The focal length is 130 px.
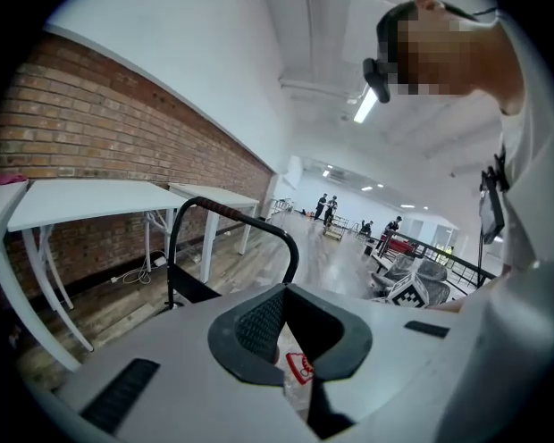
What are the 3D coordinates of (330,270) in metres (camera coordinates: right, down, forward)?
(0.877, 0.814, 2.080)

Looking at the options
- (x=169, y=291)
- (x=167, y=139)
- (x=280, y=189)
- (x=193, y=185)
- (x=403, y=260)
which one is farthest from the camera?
(x=280, y=189)

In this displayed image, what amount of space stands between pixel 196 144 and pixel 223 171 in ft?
1.90

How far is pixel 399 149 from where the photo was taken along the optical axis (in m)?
2.62

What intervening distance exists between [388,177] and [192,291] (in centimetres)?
428.9

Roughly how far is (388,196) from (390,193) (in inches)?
5.66

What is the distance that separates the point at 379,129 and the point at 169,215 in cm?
449.3

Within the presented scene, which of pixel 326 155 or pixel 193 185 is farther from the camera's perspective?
pixel 326 155

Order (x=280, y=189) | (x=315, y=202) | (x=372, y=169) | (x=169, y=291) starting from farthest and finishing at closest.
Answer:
(x=315, y=202) → (x=280, y=189) → (x=372, y=169) → (x=169, y=291)

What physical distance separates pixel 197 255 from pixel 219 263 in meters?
0.25

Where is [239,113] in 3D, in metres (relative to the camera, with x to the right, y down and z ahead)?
(-0.436, -1.205, 1.248)

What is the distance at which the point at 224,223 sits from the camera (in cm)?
213.3

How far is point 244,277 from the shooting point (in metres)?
1.34

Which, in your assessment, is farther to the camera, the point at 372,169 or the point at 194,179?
the point at 372,169

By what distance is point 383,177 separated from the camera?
287.0 cm

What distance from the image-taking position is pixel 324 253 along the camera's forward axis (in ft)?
9.14

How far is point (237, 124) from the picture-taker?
131.1 centimetres

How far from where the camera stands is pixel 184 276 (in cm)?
47.3

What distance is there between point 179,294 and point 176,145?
3.948 ft

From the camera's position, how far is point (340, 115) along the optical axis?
229.4 cm

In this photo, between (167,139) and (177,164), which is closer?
(167,139)

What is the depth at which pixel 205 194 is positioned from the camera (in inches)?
38.90

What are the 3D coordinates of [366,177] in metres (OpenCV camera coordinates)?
(2.330, -1.153, 3.010)
